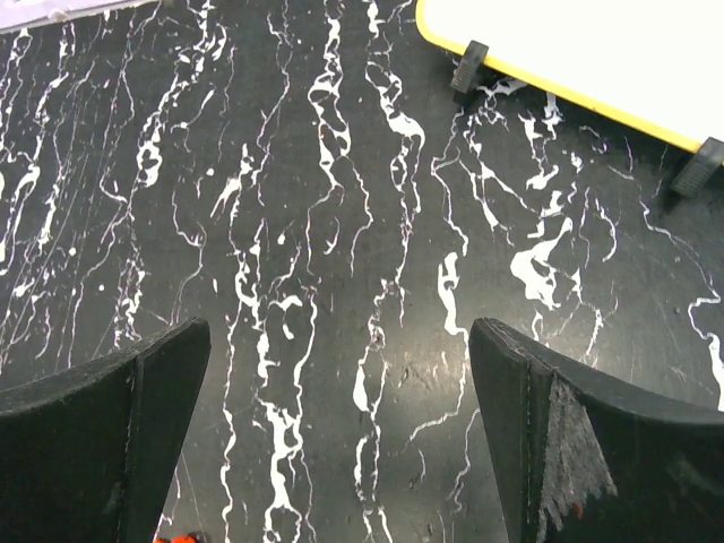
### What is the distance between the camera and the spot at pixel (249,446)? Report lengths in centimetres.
28.8 cm.

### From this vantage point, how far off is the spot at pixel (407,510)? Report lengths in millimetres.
256 mm.

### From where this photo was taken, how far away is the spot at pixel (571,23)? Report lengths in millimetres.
261 mm.

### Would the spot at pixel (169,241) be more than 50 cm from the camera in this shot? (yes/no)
No.

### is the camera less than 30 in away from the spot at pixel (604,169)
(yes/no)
Yes.

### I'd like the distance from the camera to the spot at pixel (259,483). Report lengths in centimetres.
28.0 cm.

